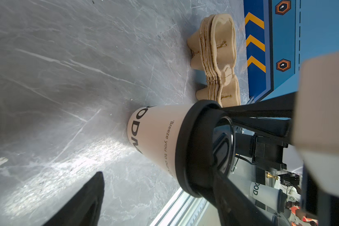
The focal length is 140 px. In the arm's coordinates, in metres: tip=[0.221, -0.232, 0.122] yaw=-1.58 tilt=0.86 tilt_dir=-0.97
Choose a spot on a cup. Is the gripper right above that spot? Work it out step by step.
Cup: at (159, 133)
Spot straight below the gripper: (100, 142)
Offset right in the picture ≈ 0.030 m
Offset up in the picture ≈ 0.019 m
Picture right, in the arm's axes = (cos(yaw), sin(yaw)) = (cos(-1.58), sin(-1.58)) = (-0.009, -1.000)
Picture up, in the arm's axes = (-sin(yaw), cos(yaw)) = (1.000, -0.009)
Move = offset right * picture right + offset up * picture up = 0.030 * (-0.009, -1.000) + 0.019 * (1.000, -0.009) = (0.019, -0.030) m
New position = tip + move = (0.221, -0.232) + (0.019, -0.030) = (0.240, -0.262) m
Length of the move = sqrt(0.019^2 + (-0.030)^2) = 0.036 m
Lined up (within 0.02 m)? 0.036 >= 0.02, so no
